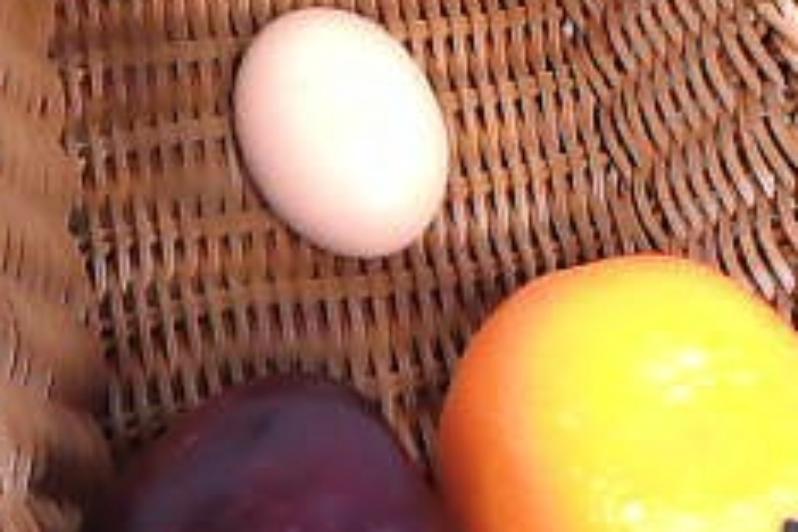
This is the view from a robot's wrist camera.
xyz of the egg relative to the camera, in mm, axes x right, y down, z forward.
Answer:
-8, -17, 326
